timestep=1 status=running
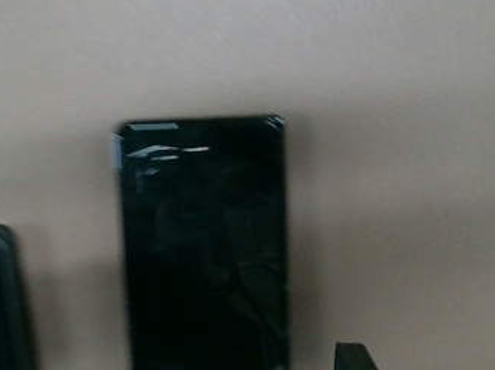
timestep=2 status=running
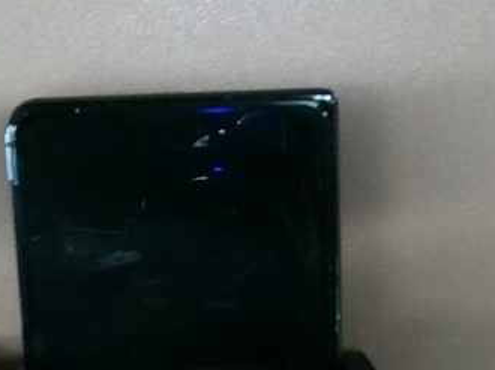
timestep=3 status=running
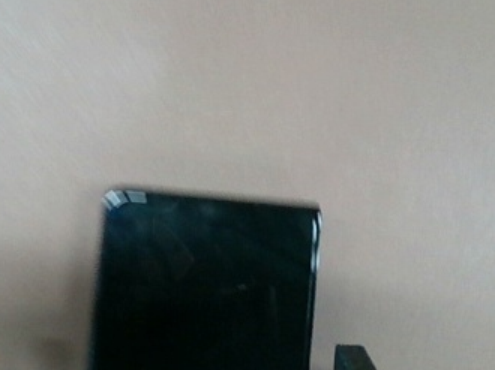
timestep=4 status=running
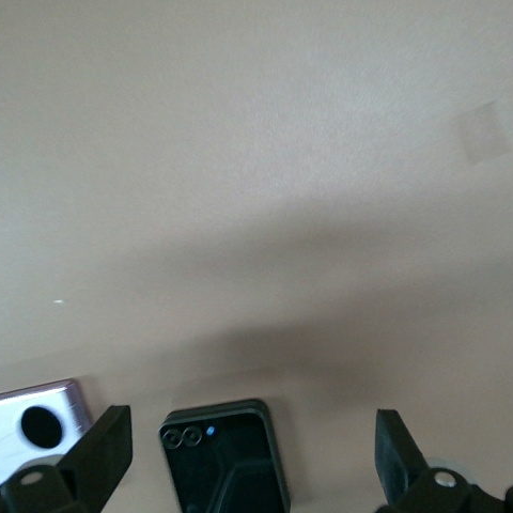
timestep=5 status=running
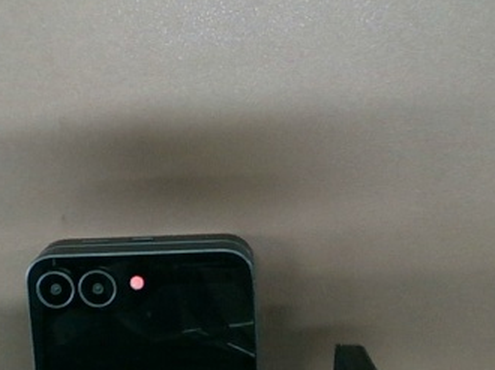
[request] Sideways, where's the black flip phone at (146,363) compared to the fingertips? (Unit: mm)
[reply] left by 7
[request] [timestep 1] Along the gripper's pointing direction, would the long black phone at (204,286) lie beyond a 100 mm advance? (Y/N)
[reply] N
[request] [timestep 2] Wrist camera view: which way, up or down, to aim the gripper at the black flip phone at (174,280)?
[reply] up
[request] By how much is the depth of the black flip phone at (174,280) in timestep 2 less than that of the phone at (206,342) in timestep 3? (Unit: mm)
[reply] 38
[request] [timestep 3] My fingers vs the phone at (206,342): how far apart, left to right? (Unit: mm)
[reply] right by 12
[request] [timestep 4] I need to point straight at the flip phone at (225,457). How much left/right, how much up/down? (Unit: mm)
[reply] left by 26 and down by 73
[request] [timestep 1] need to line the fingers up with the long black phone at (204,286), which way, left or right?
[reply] right
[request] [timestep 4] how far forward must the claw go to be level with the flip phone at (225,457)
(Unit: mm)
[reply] 95
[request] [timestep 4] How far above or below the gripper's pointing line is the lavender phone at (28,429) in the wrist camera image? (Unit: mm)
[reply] down by 58
